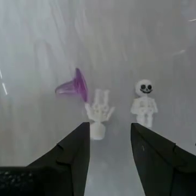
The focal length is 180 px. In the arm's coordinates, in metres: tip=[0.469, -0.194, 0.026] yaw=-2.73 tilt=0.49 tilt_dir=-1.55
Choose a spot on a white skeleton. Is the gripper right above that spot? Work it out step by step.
White skeleton: pixel (144, 102)
Going straight down, the gripper lands at: (102, 128)
Offset right in the image ≈ 0.033 m
Offset up in the image ≈ 0.020 m
Image right, in the arm's axes = (cos(yaw), sin(yaw)) = (cos(-2.73), sin(-2.73)) = (-0.916, -0.400)
Image up, in the arm's axes = (-sin(yaw), cos(yaw)) = (0.400, -0.916)
Move = offset right · image right + offset up · image up = 0.033 · (-0.916, -0.400) + 0.020 · (0.400, -0.916) = (-0.022, -0.032) m
Goal = tip + move = (0.469, -0.194) + (-0.022, -0.032) = (0.447, -0.226) m
Length of the move = √((-0.022)² + (-0.032)²) = 0.039 m
Lined up (within 0.02 m)? 0.039 ≥ 0.02, so no
